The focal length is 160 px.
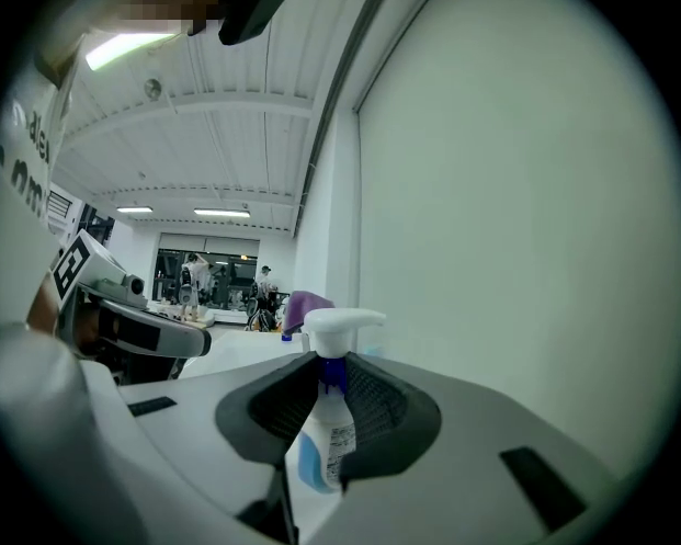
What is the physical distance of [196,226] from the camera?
378.9cm

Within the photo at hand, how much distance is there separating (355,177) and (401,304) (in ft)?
2.69

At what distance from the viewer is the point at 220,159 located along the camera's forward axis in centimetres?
182.4

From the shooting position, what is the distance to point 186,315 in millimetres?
2811

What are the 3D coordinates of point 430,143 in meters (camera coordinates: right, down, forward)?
(0.297, -0.424, 0.426)

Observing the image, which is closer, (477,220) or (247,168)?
(477,220)

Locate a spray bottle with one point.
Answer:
(325,428)

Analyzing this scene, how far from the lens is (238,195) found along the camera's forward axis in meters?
2.63

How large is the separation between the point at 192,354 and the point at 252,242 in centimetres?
494.2

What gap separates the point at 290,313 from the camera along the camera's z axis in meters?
0.50

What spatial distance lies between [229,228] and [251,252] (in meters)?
0.97

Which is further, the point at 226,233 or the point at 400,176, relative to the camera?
the point at 226,233

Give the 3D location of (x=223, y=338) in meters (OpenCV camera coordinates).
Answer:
(-0.580, 0.327, 0.686)

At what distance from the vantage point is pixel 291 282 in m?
4.31

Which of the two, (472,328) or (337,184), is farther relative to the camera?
(337,184)

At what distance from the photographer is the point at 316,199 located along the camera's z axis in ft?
4.89

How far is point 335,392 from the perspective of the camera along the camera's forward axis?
10.2cm

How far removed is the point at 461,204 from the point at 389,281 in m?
0.35
